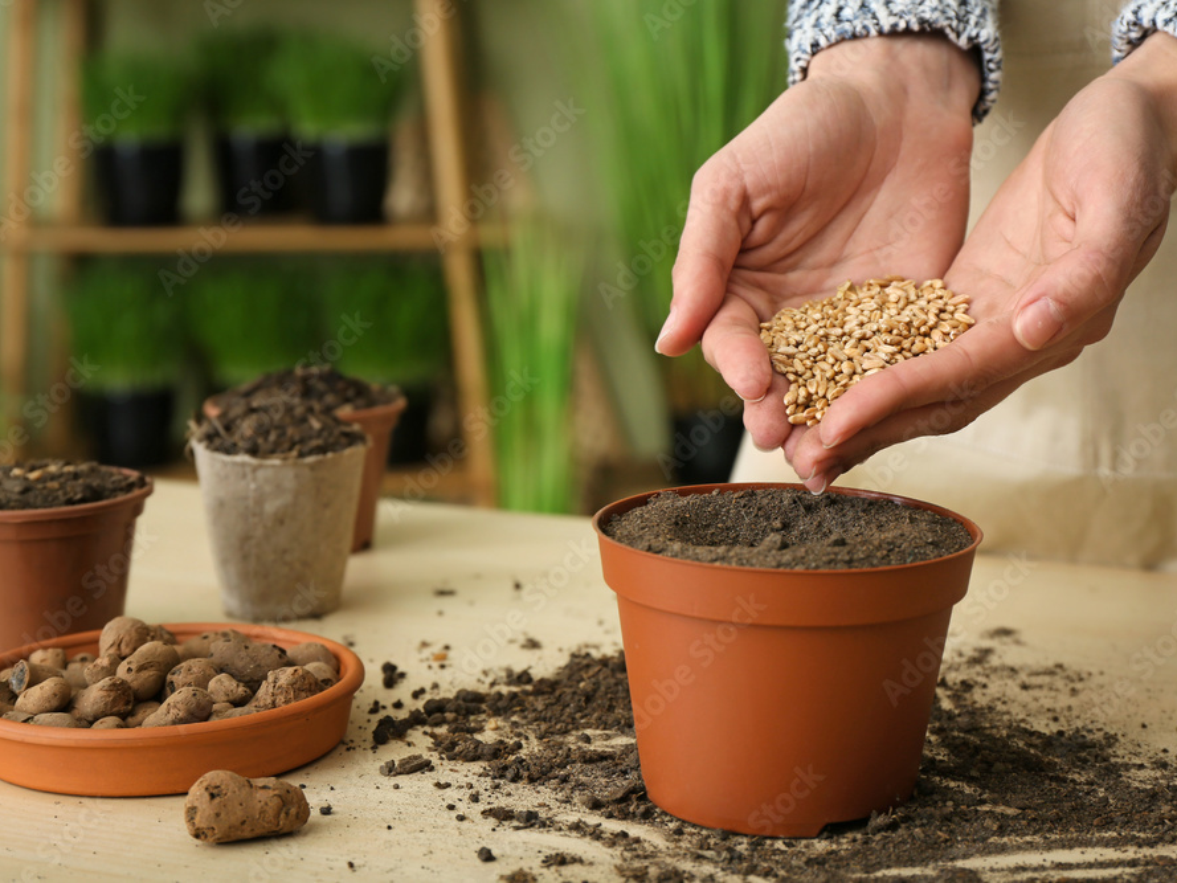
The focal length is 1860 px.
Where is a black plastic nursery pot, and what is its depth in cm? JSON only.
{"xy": [131, 426], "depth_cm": 165.8}
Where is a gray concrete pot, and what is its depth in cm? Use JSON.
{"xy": [280, 530], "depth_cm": 94.4}
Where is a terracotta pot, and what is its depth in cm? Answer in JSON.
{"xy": [156, 745], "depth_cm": 73.6}
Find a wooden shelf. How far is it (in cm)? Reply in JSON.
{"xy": [212, 236], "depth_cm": 158.7}
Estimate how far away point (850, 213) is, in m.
0.924
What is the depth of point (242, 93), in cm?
159.5
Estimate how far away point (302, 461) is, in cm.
94.4
